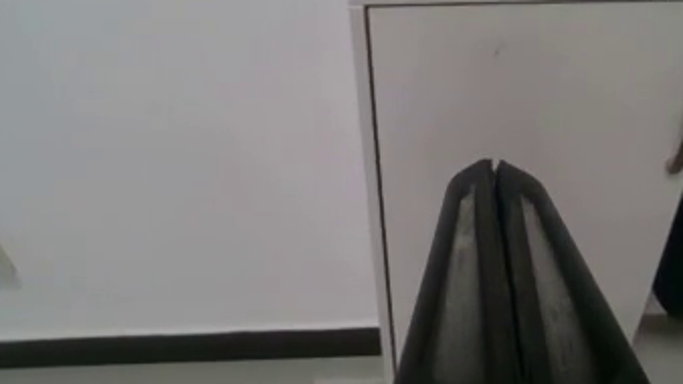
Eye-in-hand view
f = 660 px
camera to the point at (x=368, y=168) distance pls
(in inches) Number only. 18.2
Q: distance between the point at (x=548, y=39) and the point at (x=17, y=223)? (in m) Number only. 0.759
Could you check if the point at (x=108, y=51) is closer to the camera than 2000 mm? Yes
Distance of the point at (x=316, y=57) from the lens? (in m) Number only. 0.724
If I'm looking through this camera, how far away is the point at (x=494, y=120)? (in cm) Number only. 43.9
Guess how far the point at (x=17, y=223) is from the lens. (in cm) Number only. 91.4
